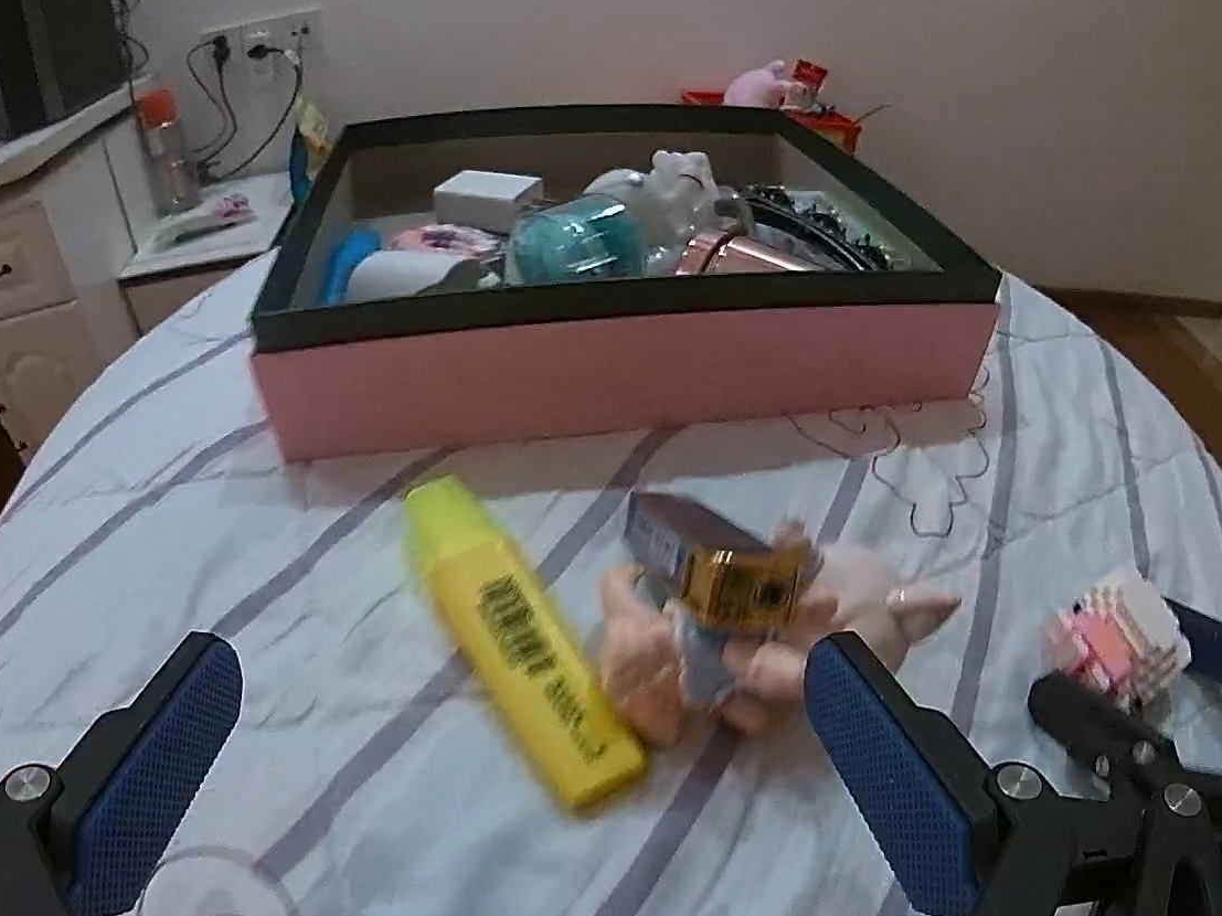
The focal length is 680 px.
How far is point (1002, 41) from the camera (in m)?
1.141
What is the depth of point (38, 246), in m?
0.806
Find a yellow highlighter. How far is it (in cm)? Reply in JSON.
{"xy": [492, 603], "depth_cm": 16.6}
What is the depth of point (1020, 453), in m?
0.210
